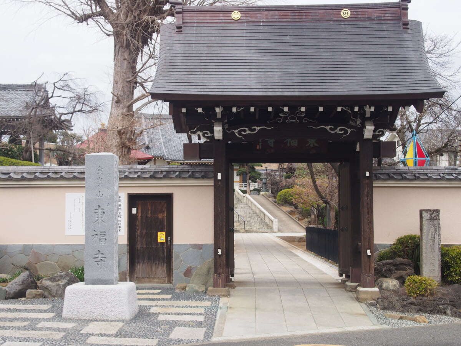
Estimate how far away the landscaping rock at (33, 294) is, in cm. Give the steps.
Edges: (25, 294), (44, 294)
True size ≈ 37.8 cm
Apparent size = 44 - 25 = 19 px
Focal length ≈ 420 px
Depth = focal length × true size / apparent size = 420 × 37.8 / 19 = 835.6 cm
